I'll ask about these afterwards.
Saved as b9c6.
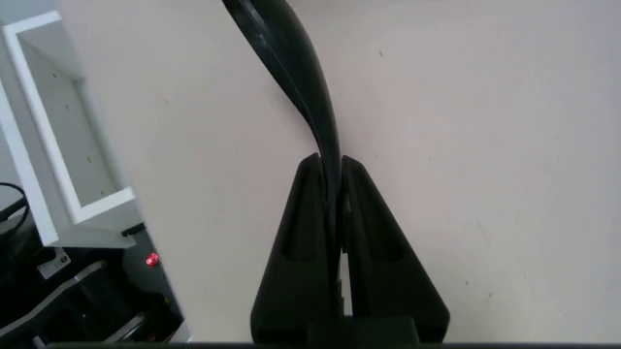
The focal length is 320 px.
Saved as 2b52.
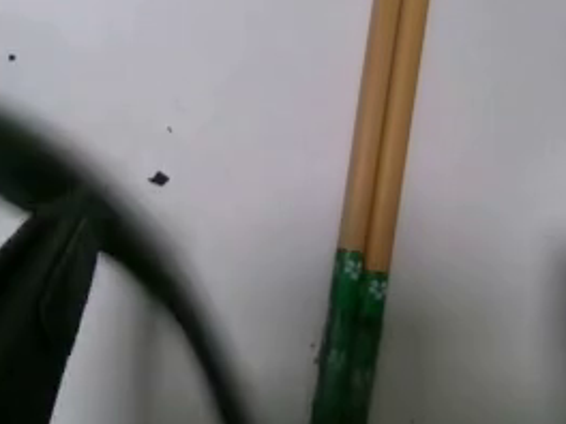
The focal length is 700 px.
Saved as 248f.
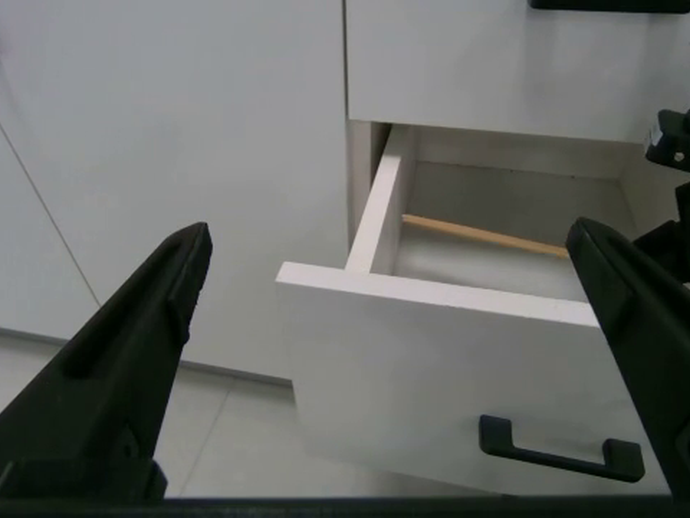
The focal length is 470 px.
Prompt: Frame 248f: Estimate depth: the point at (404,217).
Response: Somewhere near 54.1 centimeters.

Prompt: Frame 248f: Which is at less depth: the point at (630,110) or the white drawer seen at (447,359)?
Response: Pretty sure it's the white drawer seen at (447,359).

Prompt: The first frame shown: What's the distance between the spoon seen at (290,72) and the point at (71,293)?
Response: Straight line: 81.0 centimeters.

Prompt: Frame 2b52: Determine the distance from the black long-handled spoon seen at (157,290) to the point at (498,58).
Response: Around 10.2 centimeters, point to point.

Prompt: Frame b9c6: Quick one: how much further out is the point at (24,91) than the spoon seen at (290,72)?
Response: Depth difference is 35.8 centimeters.

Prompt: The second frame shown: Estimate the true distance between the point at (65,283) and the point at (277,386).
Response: Straight line: 7.8 centimeters.

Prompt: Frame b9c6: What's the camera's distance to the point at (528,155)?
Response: The point at (528,155) sits about 18.8 centimeters away.

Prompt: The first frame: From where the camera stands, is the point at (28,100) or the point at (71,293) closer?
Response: The point at (28,100) is closer to the camera.

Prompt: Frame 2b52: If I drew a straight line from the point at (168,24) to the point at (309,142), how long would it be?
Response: ~4.5 centimeters

